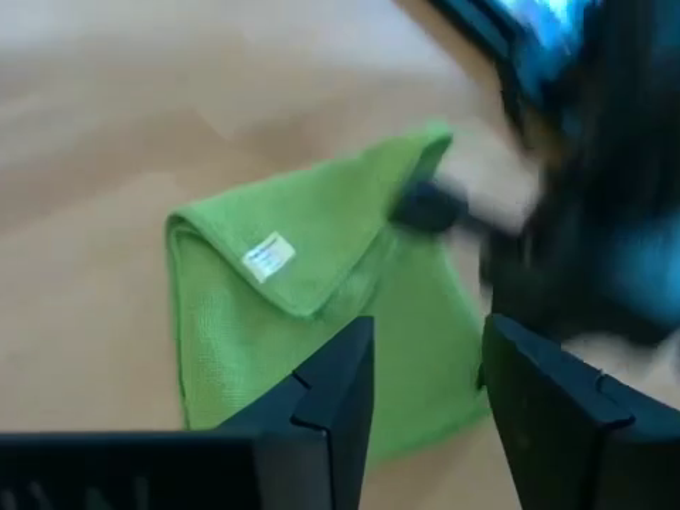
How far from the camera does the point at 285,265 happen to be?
1.040ft

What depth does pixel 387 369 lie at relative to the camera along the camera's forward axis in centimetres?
30.5

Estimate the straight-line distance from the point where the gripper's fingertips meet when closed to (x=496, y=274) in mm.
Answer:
123

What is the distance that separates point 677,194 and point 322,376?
16.9cm

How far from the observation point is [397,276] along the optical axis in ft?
1.112

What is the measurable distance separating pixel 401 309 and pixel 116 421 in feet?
0.612

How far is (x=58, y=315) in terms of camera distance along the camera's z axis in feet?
0.914

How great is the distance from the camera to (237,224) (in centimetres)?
31.9

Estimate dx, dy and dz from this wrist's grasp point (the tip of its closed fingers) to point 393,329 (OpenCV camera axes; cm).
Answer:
(1.7, 3.2, 21.2)

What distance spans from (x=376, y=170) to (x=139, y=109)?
183 millimetres

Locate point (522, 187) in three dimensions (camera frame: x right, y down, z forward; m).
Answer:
(0.173, -0.064, 0.420)

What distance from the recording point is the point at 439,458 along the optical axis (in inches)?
11.33

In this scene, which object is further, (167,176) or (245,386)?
(167,176)

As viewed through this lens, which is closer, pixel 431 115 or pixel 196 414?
pixel 196 414

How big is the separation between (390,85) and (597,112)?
288 millimetres

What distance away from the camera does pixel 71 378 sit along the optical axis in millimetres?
265

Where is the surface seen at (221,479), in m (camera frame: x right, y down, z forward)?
(-0.009, 0.017, 0.036)

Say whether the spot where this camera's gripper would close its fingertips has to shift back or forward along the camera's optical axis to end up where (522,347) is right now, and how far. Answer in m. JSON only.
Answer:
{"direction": "back", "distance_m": 0.025}

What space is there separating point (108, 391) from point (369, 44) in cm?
38.1

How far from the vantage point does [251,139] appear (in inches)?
14.55

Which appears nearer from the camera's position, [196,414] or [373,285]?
[196,414]

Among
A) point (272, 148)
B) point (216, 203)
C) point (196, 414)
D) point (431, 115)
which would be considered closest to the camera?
point (196, 414)

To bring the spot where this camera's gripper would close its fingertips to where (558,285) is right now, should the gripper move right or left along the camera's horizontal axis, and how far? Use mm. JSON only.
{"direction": "right", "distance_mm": 70}

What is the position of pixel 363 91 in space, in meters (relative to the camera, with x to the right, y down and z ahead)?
(0.022, -0.152, 0.427)

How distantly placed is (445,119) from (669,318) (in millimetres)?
325

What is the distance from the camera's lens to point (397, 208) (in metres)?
0.213

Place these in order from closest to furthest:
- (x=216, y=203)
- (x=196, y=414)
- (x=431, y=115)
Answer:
1. (x=196, y=414)
2. (x=216, y=203)
3. (x=431, y=115)
